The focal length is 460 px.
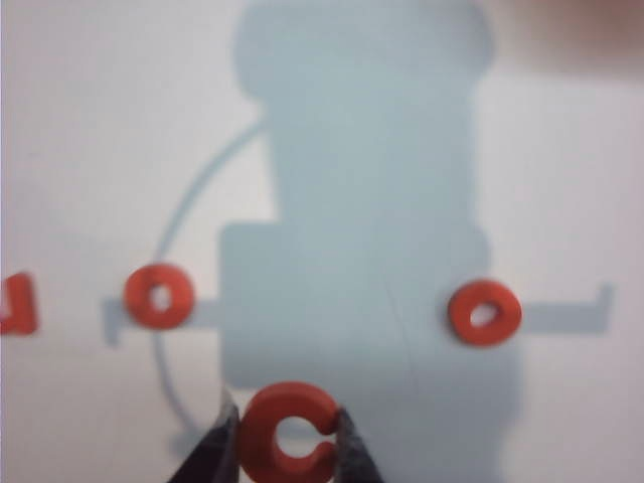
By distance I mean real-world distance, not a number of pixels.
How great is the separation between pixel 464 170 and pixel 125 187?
12.2 centimetres

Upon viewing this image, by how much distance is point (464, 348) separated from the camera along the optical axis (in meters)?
0.17

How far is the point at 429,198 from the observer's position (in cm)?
16.5

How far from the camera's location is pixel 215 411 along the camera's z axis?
181mm

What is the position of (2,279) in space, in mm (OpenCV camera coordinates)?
(-122, 15, 172)

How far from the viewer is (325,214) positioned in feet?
0.55

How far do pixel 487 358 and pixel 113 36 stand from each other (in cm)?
17.7

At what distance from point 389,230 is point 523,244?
0.05 metres

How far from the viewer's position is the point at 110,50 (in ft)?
0.52

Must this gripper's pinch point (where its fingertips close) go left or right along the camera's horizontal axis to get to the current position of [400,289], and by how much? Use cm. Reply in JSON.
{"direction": "right", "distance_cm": 3.6}

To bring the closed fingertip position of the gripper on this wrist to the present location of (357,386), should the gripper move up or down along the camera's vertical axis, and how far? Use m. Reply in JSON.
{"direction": "down", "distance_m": 0.020}

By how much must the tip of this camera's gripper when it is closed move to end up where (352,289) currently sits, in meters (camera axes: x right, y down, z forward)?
(0.018, -0.019, 0.076)

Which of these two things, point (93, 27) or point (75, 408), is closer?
point (93, 27)

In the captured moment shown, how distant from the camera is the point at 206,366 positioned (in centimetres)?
17.8

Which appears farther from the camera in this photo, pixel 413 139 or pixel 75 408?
pixel 75 408

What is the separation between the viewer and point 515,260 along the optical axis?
0.553 feet

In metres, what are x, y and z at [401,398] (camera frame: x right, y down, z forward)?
(0.029, 0.062, 0.179)

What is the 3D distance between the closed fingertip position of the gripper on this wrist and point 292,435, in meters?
0.10

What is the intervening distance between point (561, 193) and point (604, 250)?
0.088ft

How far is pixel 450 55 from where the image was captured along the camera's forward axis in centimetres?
15.6

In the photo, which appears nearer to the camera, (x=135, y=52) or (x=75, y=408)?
(x=135, y=52)

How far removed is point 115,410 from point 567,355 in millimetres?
176

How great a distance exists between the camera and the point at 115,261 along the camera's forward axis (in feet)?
0.56

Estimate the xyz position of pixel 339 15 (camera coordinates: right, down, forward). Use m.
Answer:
(0.004, -0.075, 0.154)

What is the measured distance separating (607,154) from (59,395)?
0.22 meters
